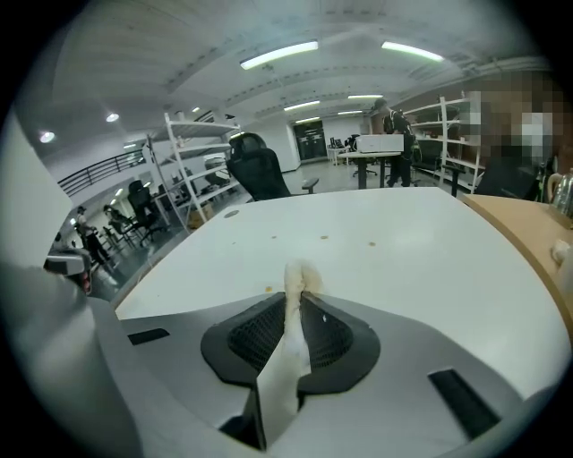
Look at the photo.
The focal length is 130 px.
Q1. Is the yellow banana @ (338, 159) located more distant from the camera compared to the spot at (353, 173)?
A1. This image doesn't seem to have a yellow banana in it.

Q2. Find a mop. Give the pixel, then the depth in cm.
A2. I can't see the mop here.

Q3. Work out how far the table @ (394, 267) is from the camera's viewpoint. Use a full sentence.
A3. The camera depth at the table @ (394, 267) is 14.4 cm.

